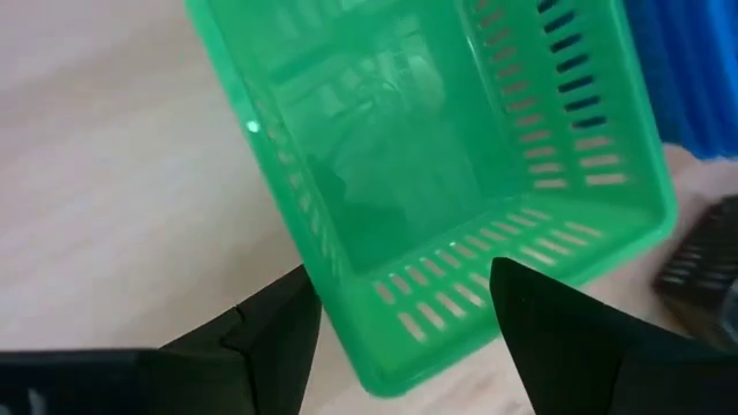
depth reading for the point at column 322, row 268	3.7 inches
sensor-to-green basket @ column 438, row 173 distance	6.5 inches
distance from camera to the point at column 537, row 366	3.2 inches
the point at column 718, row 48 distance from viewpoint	4.4 inches
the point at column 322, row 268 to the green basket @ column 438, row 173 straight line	3.4 inches
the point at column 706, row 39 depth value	4.4 inches
